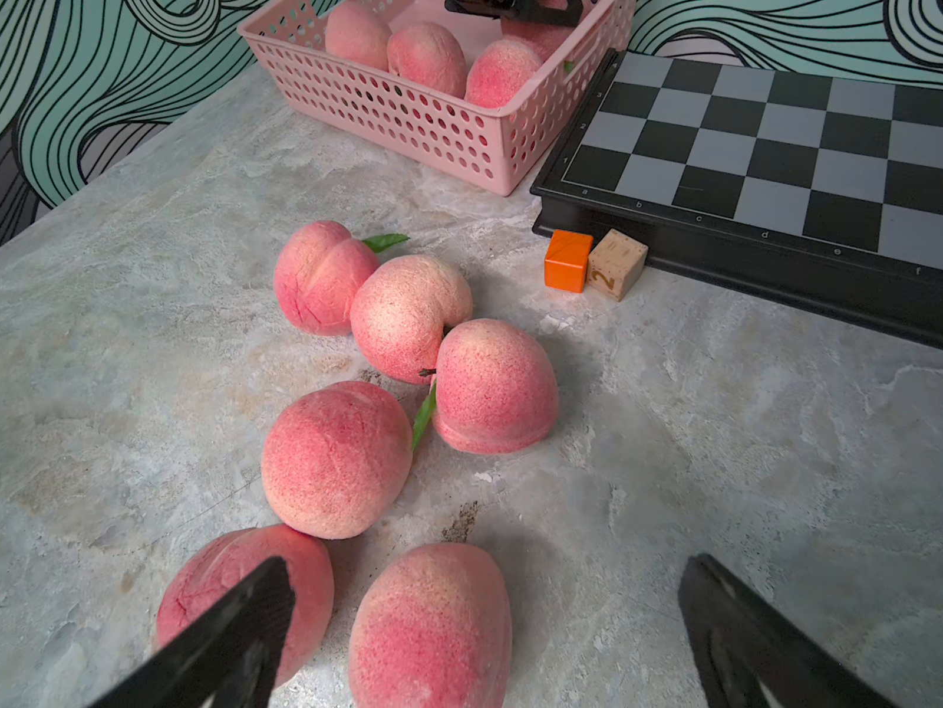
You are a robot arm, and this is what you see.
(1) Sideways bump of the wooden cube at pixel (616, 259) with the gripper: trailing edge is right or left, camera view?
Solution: left
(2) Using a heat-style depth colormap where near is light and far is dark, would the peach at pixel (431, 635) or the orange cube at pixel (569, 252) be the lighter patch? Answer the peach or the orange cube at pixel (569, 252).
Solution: the peach
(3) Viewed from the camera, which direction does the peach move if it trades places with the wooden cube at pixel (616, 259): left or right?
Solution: right
